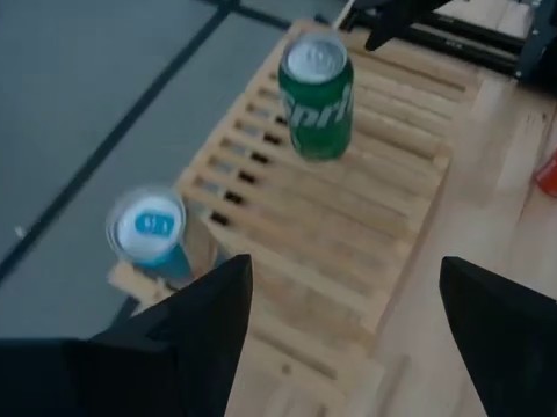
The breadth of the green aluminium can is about 61mm.
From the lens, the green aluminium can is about 300mm away.
